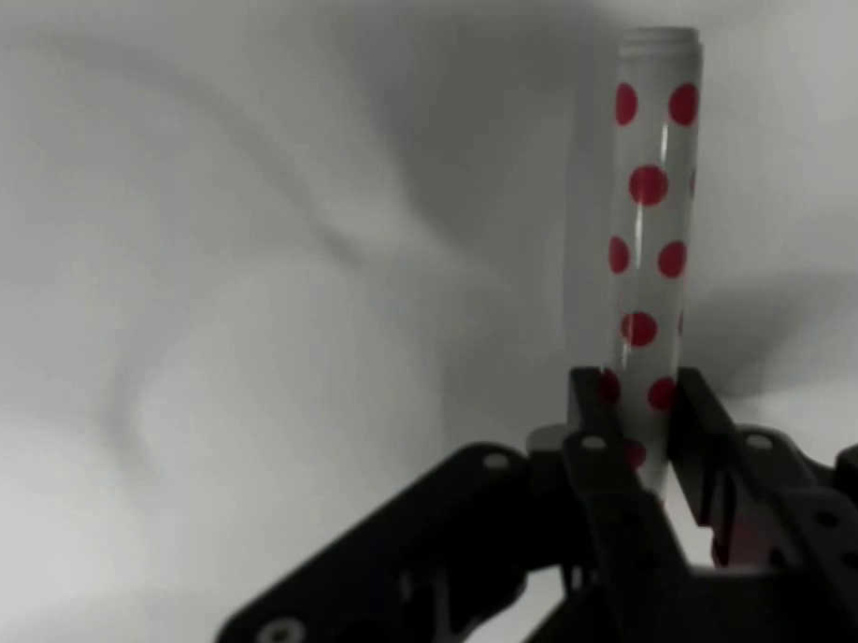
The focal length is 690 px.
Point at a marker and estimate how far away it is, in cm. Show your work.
Location: (653, 216)
Edges: (608, 255), (687, 260)
Span in the image = √((687 − 608)² + (260 − 255)²) = 79 px
Physical span ≈ 1.6 cm
Depth = focal length × physical span / span in the image = 690 × 1.6 / 79 = 14.0 cm
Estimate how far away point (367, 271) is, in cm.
17.5
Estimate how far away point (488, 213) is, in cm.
16.9
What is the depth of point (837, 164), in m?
0.161
